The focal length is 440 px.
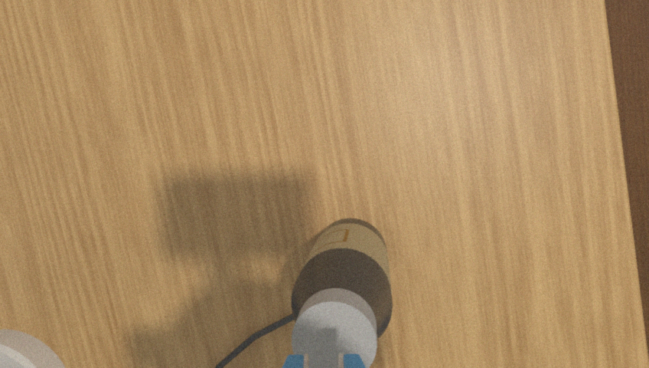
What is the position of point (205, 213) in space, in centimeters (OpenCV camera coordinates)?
(-7.3, 1.8, 26.9)

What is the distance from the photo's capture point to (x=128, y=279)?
0.921 ft

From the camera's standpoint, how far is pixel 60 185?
0.912 feet

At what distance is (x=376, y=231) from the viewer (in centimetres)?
24.9

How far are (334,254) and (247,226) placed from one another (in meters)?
0.097

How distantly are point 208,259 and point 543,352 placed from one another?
0.682ft

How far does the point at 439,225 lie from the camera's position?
0.254 meters

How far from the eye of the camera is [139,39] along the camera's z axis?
261mm

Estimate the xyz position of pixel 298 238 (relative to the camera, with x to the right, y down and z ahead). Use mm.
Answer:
(-16, 33, 264)

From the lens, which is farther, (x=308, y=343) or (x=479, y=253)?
(x=479, y=253)

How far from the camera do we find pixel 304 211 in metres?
0.262

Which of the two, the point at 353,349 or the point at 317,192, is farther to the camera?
the point at 317,192

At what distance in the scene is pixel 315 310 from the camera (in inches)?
5.97

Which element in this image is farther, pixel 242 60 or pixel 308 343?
pixel 242 60

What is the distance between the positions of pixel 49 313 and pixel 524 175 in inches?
12.30

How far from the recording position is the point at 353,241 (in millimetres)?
205

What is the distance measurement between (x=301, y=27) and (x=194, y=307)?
184 mm
